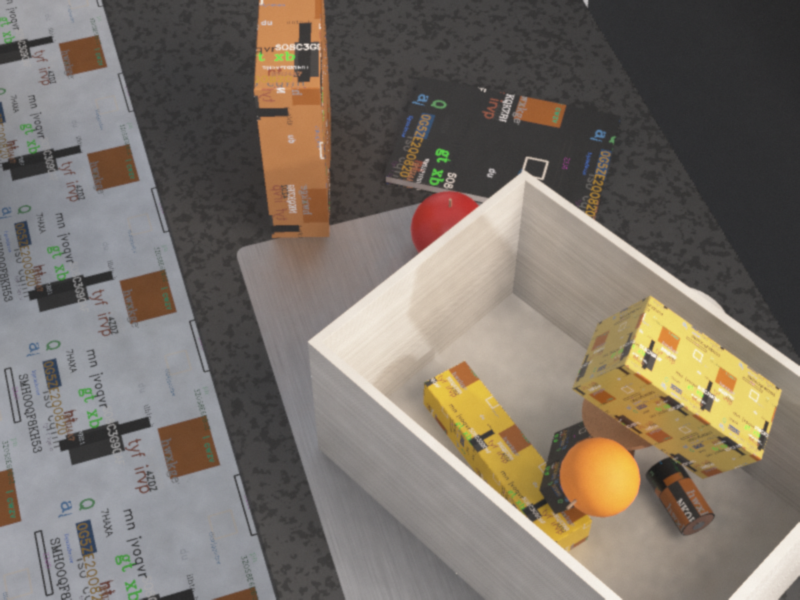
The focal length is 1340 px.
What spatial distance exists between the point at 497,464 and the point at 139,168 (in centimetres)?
167.2

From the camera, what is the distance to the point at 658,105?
1.753 metres

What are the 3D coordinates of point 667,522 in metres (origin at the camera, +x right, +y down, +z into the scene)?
(0.233, 0.194, 1.165)

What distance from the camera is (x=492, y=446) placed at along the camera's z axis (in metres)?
1.166

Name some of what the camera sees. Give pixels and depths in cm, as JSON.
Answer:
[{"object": "battery", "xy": [679, 496], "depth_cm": 114.5}]

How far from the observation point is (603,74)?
1.496 m

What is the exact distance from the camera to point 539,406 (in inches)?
48.61

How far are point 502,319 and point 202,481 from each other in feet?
3.563

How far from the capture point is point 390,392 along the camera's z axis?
1.237 m

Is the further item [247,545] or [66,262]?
[66,262]

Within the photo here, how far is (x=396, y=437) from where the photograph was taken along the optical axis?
1.056 meters

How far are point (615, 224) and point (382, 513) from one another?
0.404 metres

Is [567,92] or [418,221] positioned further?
[567,92]

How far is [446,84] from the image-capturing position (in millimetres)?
1470

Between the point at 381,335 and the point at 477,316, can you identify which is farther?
the point at 477,316

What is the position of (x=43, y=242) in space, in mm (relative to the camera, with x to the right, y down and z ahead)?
(-679, -110, 2552)

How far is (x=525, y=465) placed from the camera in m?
1.155

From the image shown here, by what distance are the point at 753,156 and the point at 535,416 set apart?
0.496 metres
